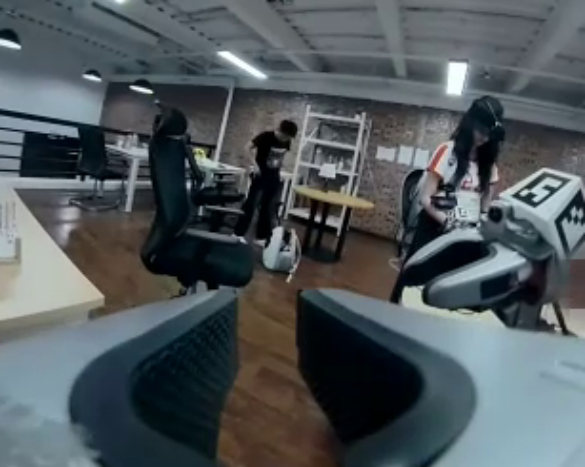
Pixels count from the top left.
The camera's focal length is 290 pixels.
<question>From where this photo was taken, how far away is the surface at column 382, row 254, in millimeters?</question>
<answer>3866</answer>
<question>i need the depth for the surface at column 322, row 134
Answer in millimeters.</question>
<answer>4464</answer>
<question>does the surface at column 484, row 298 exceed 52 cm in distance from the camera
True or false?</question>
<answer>false</answer>
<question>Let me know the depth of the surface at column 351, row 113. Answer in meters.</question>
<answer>4.301</answer>
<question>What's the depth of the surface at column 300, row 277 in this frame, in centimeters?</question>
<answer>279.9</answer>
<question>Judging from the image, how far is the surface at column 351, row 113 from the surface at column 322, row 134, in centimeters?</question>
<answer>57.6</answer>
